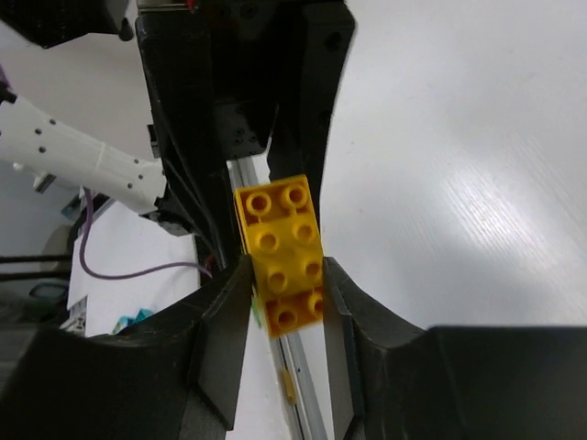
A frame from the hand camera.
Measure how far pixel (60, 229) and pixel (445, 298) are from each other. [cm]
269.0 centimetres.

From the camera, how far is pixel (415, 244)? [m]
0.408 metres.

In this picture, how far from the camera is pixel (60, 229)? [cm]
239.7 centimetres.

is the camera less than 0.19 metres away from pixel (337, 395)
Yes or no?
Yes.

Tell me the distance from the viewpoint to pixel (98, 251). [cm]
89.3 centimetres.

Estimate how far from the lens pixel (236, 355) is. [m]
0.114 metres.

